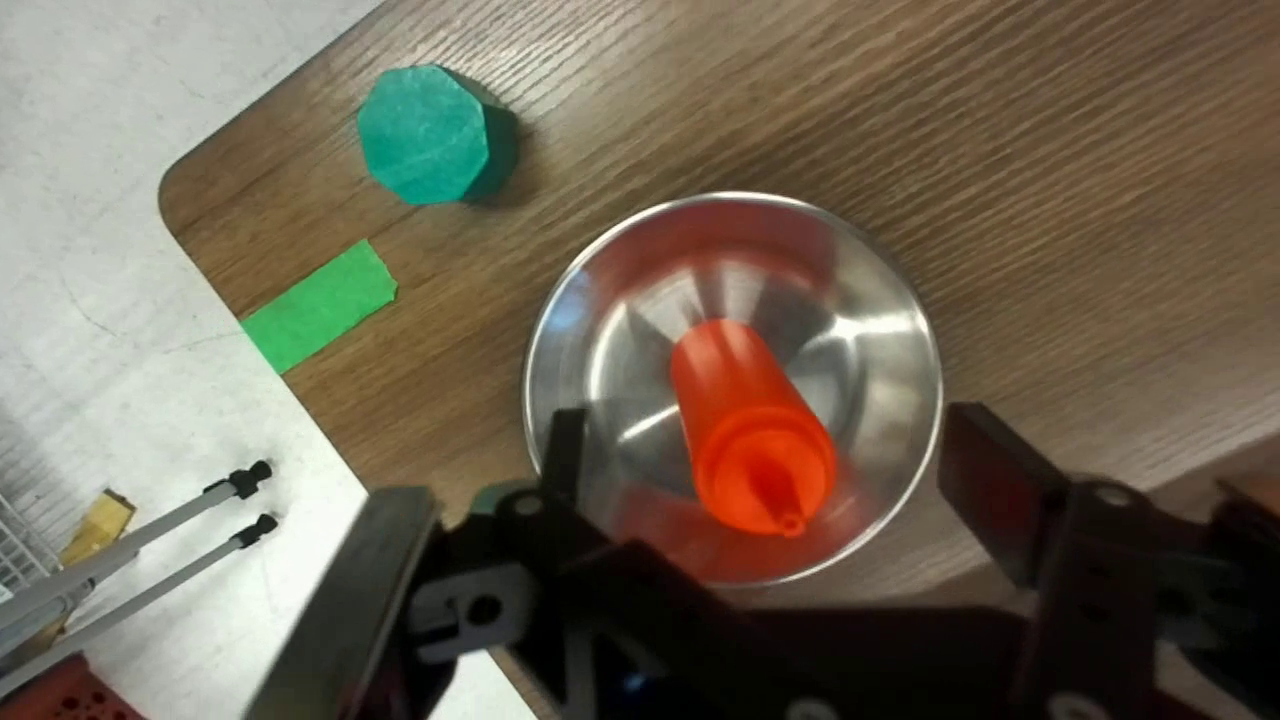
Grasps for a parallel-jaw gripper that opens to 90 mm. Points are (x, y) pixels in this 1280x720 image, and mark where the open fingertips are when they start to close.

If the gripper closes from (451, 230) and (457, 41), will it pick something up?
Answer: Yes

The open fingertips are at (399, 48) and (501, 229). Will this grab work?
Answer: Yes

